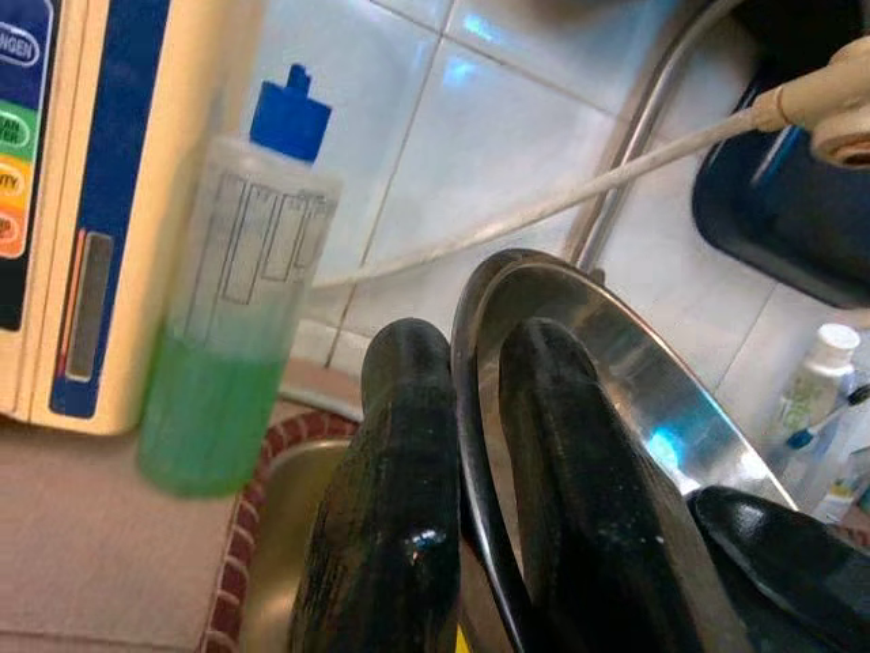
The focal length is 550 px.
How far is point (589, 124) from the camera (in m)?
0.437
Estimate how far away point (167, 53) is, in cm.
20.1
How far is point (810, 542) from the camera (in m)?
0.180
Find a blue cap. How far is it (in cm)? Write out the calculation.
Location: (288, 123)
Opposite edges: (280, 151), (305, 70)
Span in pixels = √((305 − 280)² + (151 − 70)²) = 85 px
Actual span ≈ 3.6 cm
Depth = focal length × actual span ÷ span in pixels = 550 × 3.6 ÷ 85 = 23.3 cm
